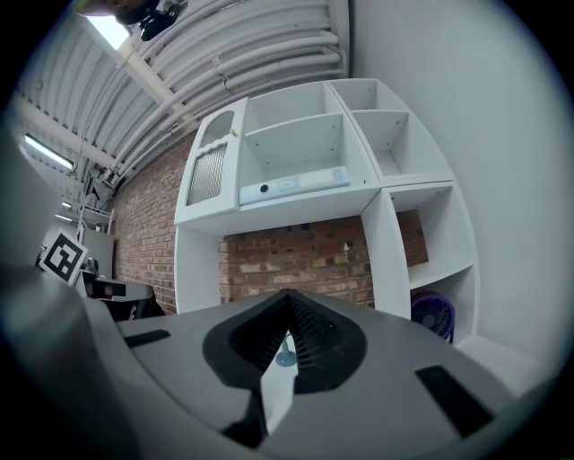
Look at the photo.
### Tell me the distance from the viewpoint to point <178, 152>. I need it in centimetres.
roughly 121.0 centimetres

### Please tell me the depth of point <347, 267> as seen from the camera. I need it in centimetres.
roughly 57.6 centimetres

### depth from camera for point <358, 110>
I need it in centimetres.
roughly 39.2 centimetres

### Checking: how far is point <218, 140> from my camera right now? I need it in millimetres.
roughly 500 millimetres

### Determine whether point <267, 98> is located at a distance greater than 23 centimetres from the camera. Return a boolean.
true

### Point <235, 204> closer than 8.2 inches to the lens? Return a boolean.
false

